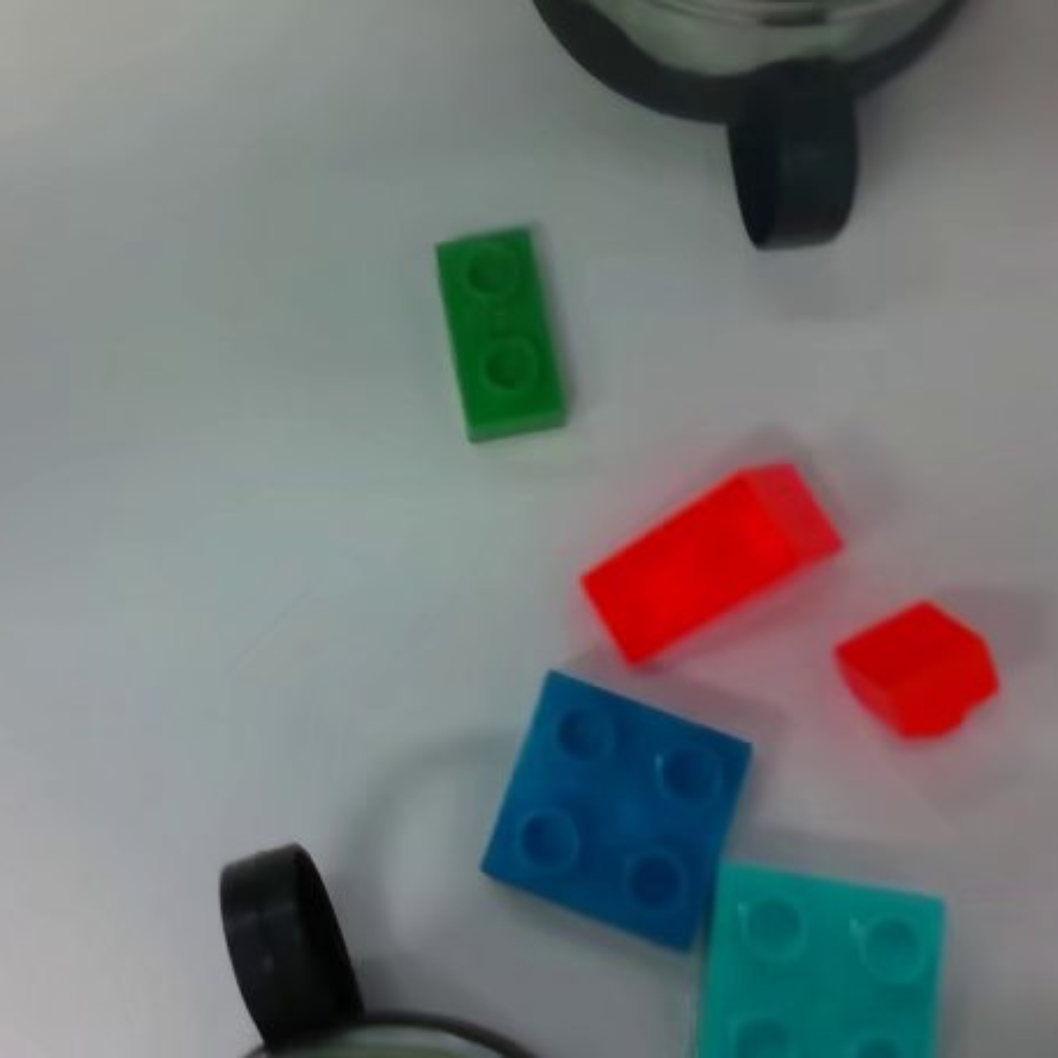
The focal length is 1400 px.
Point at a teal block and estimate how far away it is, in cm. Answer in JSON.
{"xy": [822, 966], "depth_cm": 19.7}
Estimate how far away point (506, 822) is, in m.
0.205
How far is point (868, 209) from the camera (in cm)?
23.1
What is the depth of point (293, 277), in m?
0.240
